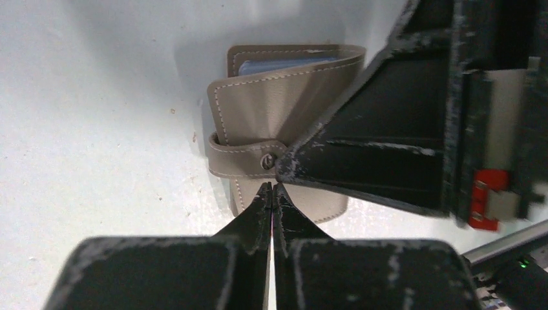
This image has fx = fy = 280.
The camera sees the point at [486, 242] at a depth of 0.321 meters.
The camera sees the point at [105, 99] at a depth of 0.124 meters.
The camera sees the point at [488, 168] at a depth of 0.083 meters.
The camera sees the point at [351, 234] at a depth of 0.231 meters.
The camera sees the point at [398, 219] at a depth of 0.241 meters.
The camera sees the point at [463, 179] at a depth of 0.088 meters.
